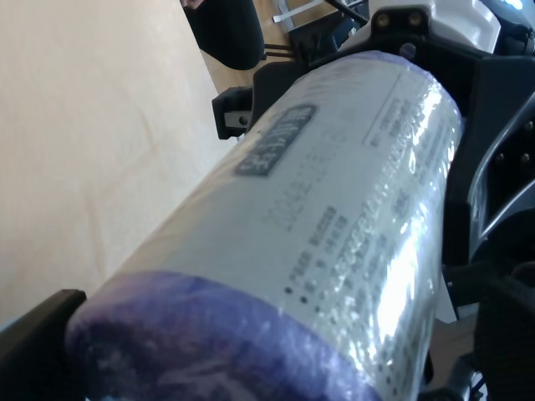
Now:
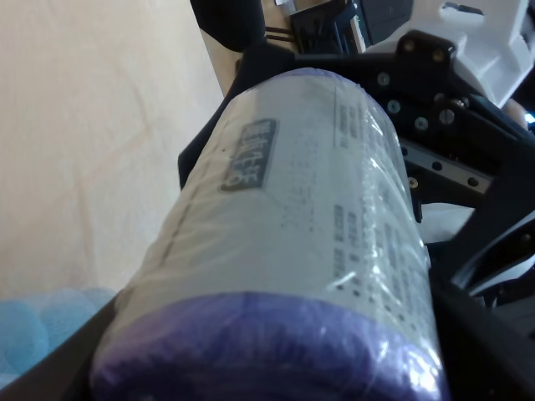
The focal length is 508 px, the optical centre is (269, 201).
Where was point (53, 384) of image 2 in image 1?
on the gripper
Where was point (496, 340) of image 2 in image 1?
on the gripper
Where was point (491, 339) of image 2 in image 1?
on the gripper
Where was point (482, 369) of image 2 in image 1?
on the gripper
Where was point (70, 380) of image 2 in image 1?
on the gripper
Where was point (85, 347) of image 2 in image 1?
on the gripper
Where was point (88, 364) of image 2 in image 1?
on the gripper
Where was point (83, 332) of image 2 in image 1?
on the gripper
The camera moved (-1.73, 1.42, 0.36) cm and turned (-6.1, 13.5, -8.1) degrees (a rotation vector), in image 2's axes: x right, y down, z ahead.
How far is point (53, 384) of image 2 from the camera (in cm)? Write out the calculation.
In image 1: it moves with the camera, so can't triangulate
Estimated depth ≈ 8.5 cm
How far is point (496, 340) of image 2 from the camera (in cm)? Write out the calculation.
In image 1: it moves with the camera, so can't triangulate
Estimated depth ≈ 9.5 cm
